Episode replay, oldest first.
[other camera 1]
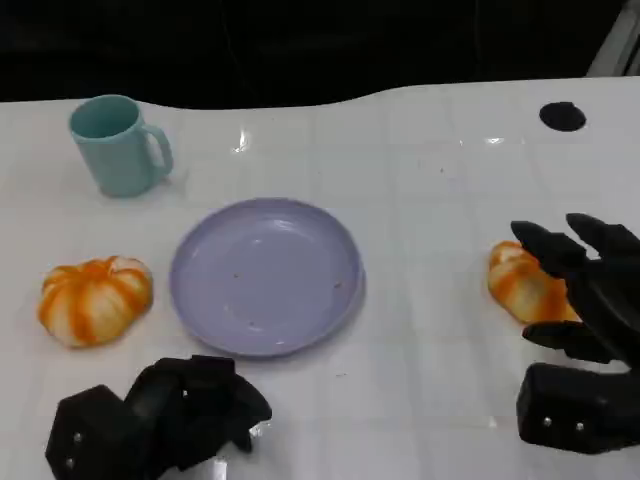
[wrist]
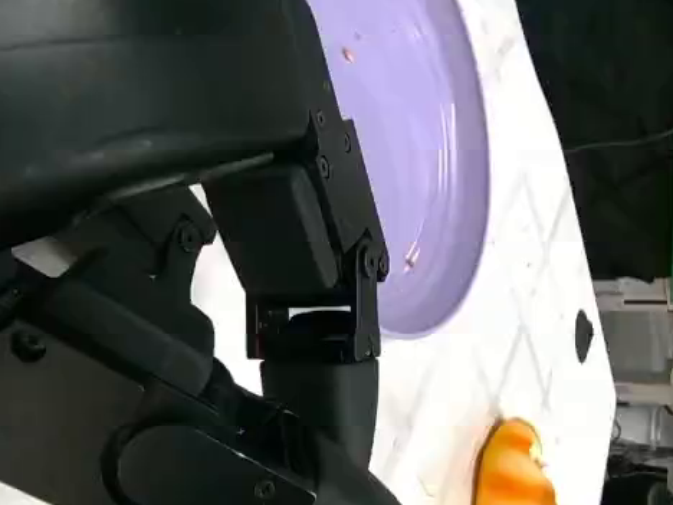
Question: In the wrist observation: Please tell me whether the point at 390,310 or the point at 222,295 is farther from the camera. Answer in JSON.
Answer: {"result": "point at 390,310"}

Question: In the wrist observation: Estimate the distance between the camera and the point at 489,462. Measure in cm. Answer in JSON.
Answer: {"result_cm": 37.8}

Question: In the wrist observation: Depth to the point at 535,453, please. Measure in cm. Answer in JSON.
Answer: {"result_cm": 40.2}

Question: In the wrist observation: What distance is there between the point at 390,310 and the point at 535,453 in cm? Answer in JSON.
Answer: {"result_cm": 21.5}

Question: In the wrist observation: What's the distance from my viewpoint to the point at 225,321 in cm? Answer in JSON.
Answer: {"result_cm": 20.4}

